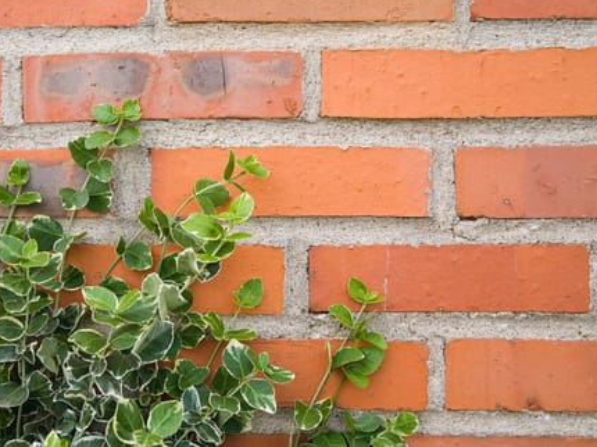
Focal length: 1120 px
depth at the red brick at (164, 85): 893 millimeters
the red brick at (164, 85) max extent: 220 millimeters
